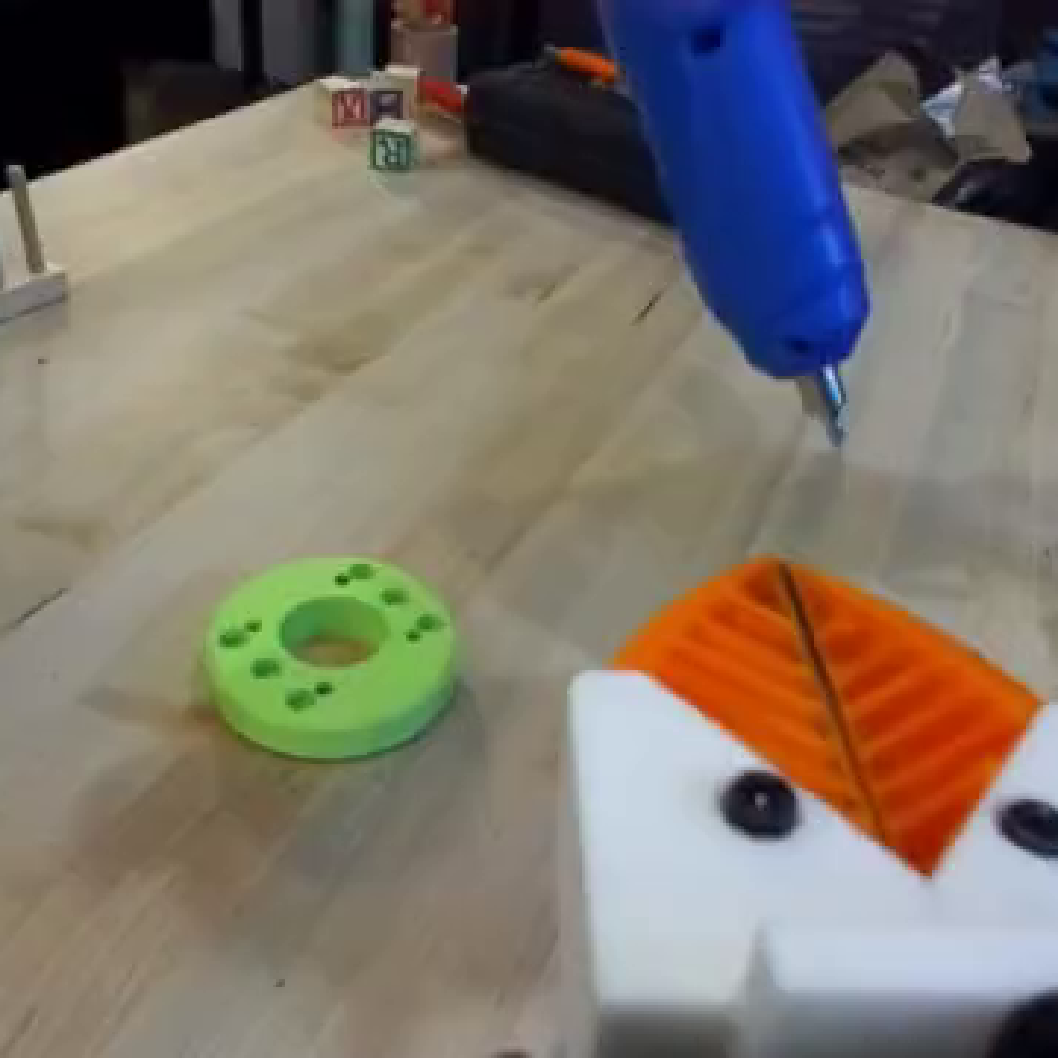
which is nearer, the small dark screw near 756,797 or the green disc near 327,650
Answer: The small dark screw.
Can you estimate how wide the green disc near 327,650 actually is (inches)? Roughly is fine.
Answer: 3 inches.
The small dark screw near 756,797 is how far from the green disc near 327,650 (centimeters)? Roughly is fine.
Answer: 30 centimeters.
